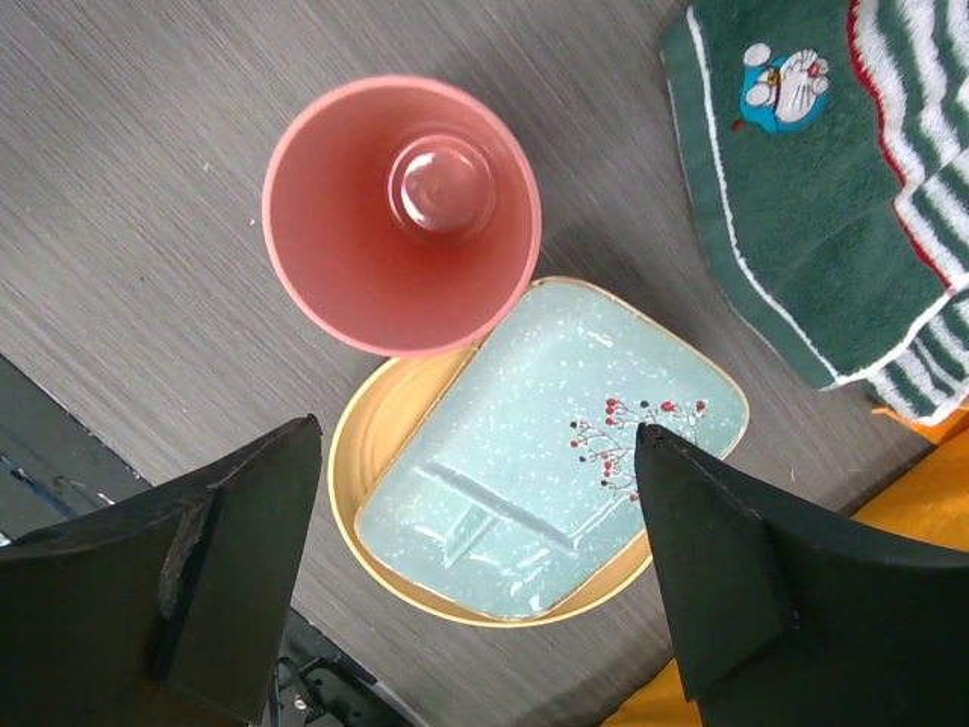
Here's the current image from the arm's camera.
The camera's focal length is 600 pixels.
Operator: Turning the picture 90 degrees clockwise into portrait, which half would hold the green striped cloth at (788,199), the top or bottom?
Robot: Bottom
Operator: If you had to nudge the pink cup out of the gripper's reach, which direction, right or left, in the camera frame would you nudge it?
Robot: Left
